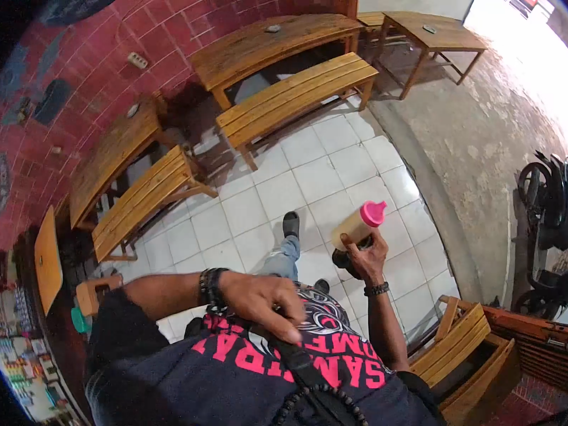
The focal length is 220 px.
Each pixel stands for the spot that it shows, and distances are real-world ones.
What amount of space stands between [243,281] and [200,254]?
1.502m

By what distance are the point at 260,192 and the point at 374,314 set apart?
4.169 ft

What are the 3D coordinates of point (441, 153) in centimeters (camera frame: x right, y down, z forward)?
(131.4, -52.4, 144.3)

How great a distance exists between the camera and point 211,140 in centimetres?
182.4

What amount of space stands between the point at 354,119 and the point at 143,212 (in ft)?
5.816

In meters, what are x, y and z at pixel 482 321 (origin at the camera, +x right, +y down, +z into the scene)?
(1.149, 0.633, 0.745)

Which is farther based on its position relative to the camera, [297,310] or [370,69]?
[370,69]

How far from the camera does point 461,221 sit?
1.331 m

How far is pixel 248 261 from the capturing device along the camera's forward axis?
151.4 cm

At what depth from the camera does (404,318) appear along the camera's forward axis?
127.7cm

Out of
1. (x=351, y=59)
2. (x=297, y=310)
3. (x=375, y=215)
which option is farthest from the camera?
(x=351, y=59)

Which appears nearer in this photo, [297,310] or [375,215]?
[297,310]

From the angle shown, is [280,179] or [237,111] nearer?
[237,111]

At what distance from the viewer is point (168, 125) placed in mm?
1554

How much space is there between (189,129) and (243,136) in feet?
2.562

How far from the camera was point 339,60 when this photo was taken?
118.0 cm

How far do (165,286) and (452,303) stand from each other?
4.771 feet

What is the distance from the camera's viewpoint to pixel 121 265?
5.370 ft

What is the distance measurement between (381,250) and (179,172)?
125.7 centimetres

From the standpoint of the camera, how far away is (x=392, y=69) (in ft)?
4.940

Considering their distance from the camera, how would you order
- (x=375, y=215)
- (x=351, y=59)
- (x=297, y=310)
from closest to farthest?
(x=297, y=310), (x=375, y=215), (x=351, y=59)

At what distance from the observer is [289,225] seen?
1.459 m

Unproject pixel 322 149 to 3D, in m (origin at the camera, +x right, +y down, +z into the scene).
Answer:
(0.283, -0.476, 1.558)
